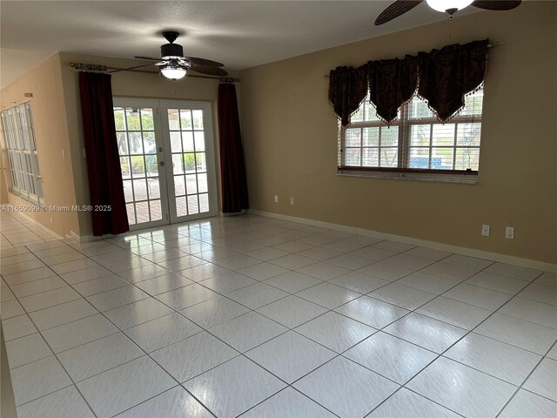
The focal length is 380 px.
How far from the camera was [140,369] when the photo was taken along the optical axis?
7.19 feet

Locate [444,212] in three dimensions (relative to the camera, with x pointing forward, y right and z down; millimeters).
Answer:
(4148, 1826, 34)

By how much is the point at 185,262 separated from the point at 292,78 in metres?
3.11

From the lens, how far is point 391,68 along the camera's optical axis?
14.1 feet

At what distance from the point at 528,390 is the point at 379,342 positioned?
0.80 meters

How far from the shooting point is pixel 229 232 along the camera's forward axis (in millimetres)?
5449

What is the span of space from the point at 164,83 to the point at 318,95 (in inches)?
90.0

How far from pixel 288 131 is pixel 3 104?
19.9 feet

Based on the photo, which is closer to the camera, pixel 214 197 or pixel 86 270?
pixel 86 270

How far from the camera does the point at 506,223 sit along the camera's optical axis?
373cm

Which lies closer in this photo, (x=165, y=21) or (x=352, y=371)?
(x=352, y=371)

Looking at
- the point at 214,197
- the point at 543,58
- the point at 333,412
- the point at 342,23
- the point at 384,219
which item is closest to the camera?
the point at 333,412

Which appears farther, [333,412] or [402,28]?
[402,28]

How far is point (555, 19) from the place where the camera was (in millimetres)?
3213

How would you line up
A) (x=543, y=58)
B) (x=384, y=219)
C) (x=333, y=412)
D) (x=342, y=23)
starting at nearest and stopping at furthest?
(x=333, y=412) → (x=543, y=58) → (x=342, y=23) → (x=384, y=219)

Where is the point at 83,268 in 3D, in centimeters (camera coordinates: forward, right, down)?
(400, -208, 63)

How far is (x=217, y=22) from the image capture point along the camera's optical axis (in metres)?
3.68

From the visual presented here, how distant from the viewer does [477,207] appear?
3896 mm

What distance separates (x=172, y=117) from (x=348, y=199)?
9.83ft

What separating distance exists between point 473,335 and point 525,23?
2.82m

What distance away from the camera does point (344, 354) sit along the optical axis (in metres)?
2.28

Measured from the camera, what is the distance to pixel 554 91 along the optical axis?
3287 millimetres

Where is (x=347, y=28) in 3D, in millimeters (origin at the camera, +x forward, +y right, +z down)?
(4078, 749, -1956)
